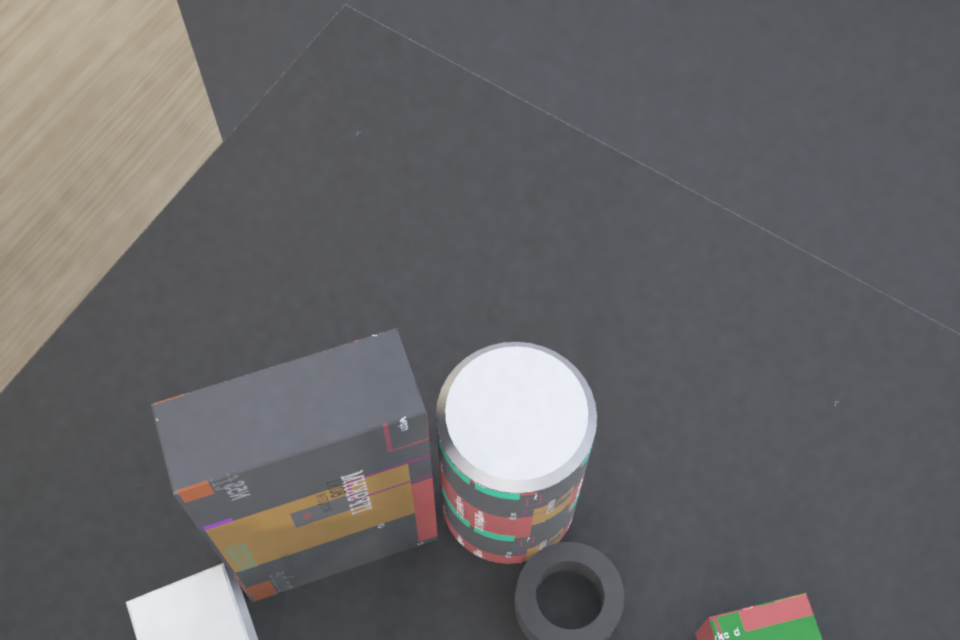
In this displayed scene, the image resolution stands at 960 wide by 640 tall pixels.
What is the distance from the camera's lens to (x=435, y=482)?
61.1 centimetres

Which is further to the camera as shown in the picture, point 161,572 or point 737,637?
point 161,572

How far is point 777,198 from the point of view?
1599 millimetres

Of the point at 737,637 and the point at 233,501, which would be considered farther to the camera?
the point at 737,637

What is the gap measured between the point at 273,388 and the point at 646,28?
137.9cm

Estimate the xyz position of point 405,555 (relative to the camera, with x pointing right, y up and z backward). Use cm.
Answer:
(-3.6, -11.5, -59.5)

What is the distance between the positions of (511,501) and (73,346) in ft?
0.902

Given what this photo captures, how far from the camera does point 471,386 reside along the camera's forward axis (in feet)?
1.645

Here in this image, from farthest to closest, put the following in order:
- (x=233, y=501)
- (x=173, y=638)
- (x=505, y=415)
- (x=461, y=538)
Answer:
(x=461, y=538) > (x=173, y=638) > (x=505, y=415) > (x=233, y=501)

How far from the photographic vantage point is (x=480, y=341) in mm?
644

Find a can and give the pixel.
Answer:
(513,449)

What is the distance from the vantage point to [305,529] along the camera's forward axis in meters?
0.513

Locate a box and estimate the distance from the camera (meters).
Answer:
(305, 464), 0.446 meters

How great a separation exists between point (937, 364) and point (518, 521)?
26.0cm

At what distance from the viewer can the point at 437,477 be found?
612 mm

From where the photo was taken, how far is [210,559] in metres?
0.593

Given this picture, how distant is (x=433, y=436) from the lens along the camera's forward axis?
24.45 inches

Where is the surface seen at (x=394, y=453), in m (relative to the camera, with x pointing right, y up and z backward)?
(-0.033, -0.051, -0.468)

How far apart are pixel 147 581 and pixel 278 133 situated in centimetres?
26.2
